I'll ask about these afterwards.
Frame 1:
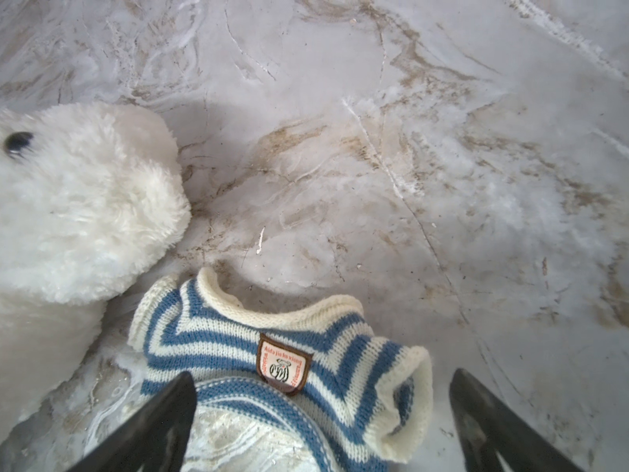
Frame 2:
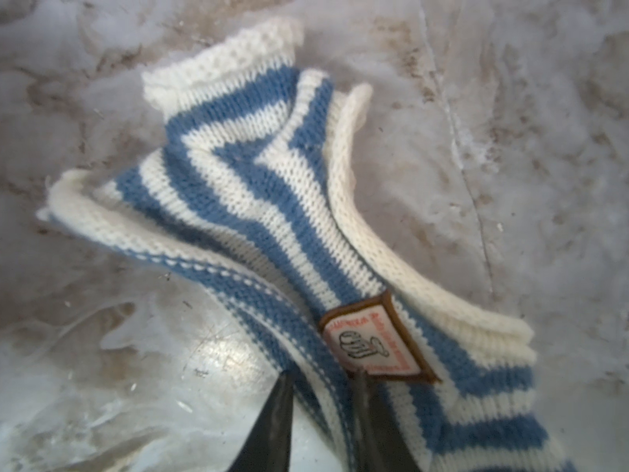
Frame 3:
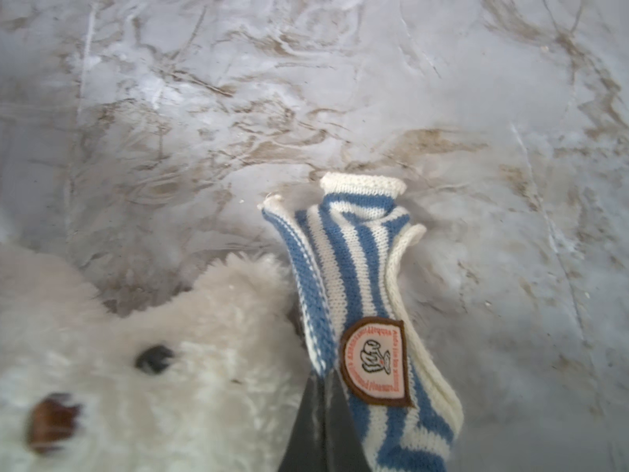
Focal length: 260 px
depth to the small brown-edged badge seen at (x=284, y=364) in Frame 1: 6.1 inches
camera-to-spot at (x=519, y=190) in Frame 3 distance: 6.6 inches
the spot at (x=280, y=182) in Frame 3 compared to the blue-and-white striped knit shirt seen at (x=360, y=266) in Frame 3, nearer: the blue-and-white striped knit shirt seen at (x=360, y=266) in Frame 3
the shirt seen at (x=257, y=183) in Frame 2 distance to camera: 3.4 inches
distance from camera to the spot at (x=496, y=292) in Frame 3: 6.2 inches
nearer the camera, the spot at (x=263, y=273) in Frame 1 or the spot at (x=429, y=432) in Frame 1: the spot at (x=429, y=432) in Frame 1
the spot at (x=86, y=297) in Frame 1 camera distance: 6.5 inches
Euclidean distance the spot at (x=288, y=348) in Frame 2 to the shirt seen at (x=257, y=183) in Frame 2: 2.0 inches
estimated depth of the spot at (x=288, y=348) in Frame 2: 3.4 inches
